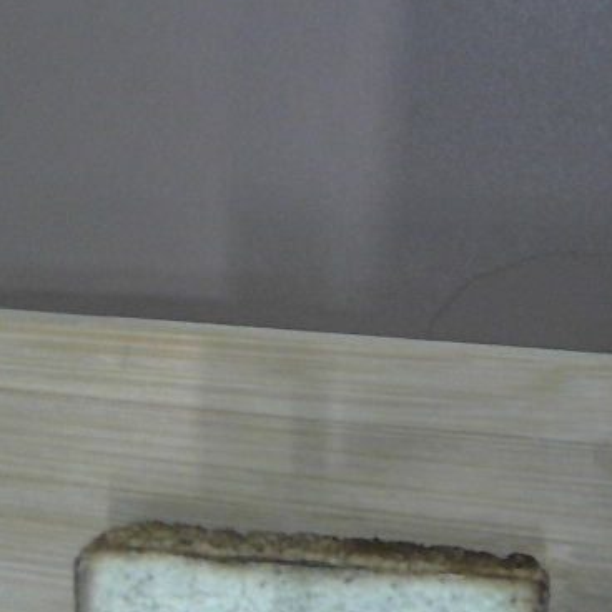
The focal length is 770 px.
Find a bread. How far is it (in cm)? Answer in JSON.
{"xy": [177, 601], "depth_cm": 17.7}
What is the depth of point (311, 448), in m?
0.188
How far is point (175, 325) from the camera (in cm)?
19.6
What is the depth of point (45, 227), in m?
0.219
